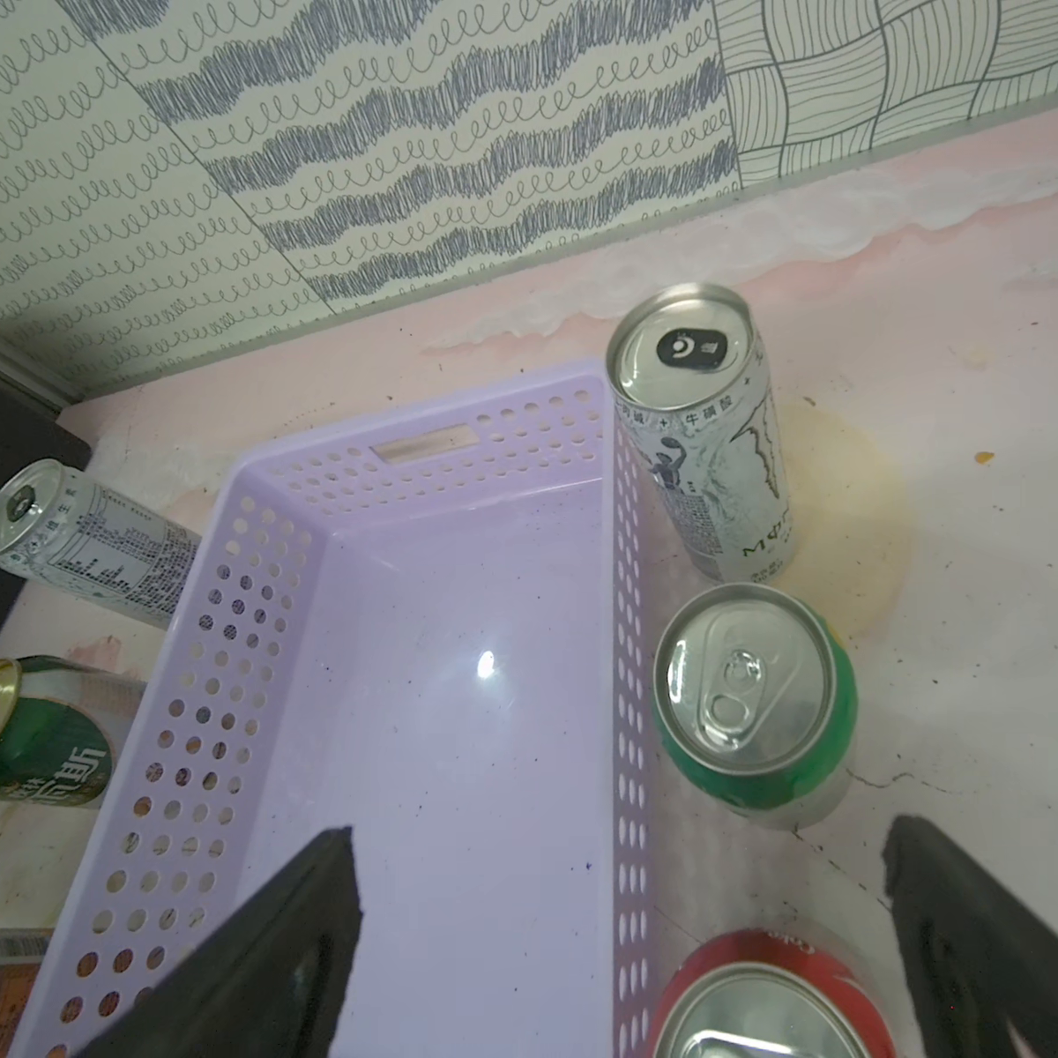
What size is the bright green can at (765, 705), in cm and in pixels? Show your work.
Actual size ≈ 5.9 cm
Endpoints: (655, 696), (856, 714)
Size in the image = sqrt((856 - 655)^2 + (714 - 696)^2) = 202 px
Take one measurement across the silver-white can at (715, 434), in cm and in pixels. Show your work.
Actual size ≈ 5.3 cm
Endpoints: (636, 451), (777, 422)
Size in the image = sqrt((777 - 636)^2 + (451 - 422)^2) = 144 px
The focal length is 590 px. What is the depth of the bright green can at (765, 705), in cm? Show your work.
Distance = focal length * actual size / size in the image = 590 * 5.9 / 202 = 17.2 cm
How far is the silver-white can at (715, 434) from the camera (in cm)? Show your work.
Distance = focal length * actual size / size in the image = 590 * 5.3 / 144 = 21.7 cm
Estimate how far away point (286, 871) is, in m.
0.082
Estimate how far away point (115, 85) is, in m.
0.437
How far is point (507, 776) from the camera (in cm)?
30.6
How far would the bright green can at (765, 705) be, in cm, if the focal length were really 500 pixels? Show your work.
Distance = focal length * actual size / size in the image = 500 * 5.9 / 202 = 14.6 cm
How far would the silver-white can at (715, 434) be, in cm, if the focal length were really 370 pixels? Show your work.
Distance = focal length * actual size / size in the image = 370 * 5.3 / 144 = 13.6 cm
